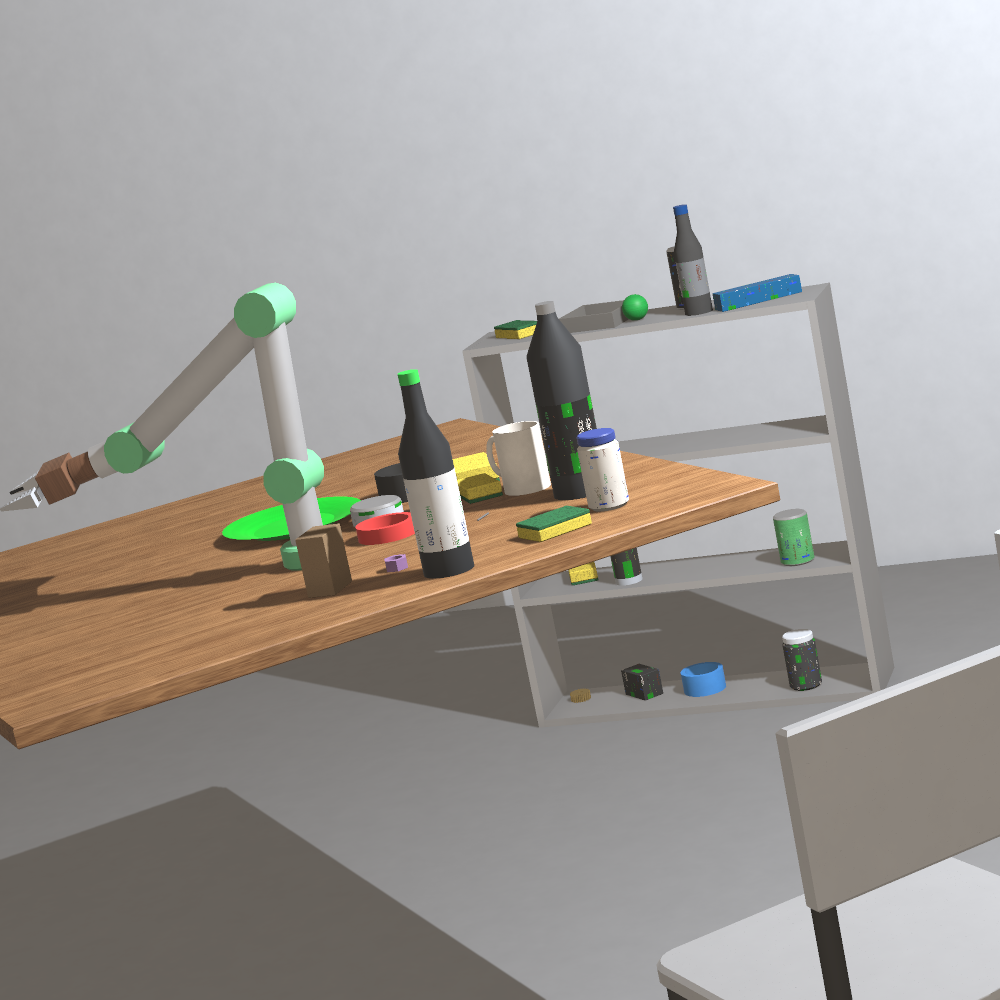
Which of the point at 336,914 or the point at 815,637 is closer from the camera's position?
the point at 336,914

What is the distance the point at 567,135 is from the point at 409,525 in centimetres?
250.2

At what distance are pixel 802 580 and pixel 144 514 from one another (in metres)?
2.300

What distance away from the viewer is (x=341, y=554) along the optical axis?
3.524m

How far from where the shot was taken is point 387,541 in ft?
12.281

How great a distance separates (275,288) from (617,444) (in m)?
0.573

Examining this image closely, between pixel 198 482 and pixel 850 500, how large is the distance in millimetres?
2223

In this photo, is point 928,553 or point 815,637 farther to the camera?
point 928,553

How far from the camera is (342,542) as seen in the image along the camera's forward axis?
139.04 inches

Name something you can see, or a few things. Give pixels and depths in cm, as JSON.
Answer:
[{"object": "jar", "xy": [602, 469], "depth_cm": 364.2}, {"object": "box", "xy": [323, 560], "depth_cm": 347.9}]

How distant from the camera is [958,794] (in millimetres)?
2657

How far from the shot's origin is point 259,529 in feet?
13.125

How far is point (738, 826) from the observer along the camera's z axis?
4593 mm

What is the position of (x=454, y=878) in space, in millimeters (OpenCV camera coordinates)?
(-88, 733, 4622)

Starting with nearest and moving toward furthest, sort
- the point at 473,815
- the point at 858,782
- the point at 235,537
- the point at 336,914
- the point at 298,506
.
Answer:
the point at 858,782 → the point at 298,506 → the point at 235,537 → the point at 336,914 → the point at 473,815

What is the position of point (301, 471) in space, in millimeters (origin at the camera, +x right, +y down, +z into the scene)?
(-303, -43, 3640)

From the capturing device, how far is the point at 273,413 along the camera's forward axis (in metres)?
3.638

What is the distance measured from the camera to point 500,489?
3903 mm
